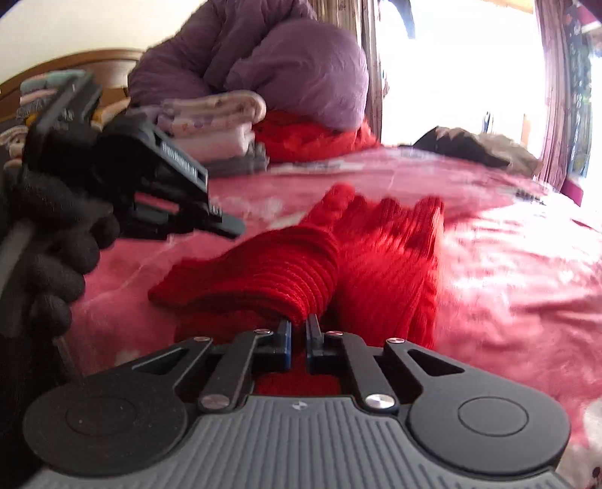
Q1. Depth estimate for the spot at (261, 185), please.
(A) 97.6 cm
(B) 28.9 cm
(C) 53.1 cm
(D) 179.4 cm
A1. (C) 53.1 cm

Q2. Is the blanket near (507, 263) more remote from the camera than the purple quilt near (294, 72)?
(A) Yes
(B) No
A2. (B) No

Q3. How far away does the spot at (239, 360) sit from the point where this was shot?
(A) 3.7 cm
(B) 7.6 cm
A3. (B) 7.6 cm

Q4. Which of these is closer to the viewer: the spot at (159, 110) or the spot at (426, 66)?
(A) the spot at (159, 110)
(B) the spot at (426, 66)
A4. (A) the spot at (159, 110)

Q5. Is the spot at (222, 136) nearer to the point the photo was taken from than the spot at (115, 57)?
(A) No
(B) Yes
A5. (B) Yes

